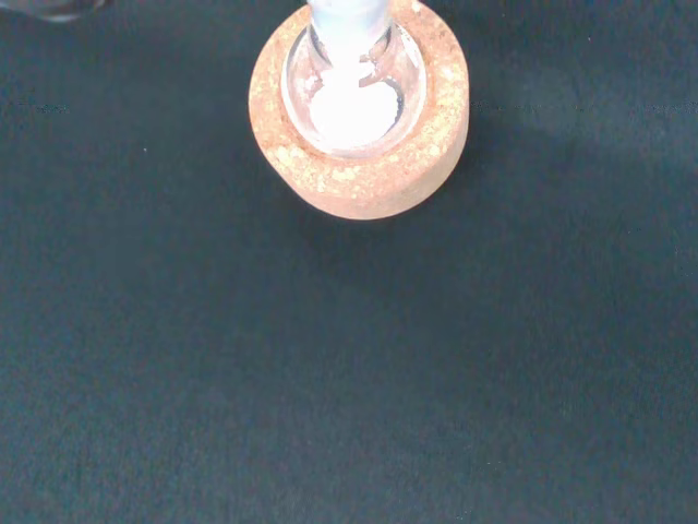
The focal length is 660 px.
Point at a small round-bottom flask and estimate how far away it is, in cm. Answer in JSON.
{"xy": [352, 75], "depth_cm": 21.1}
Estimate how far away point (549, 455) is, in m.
0.231
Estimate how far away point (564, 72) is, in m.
0.255
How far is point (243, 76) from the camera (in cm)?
27.6
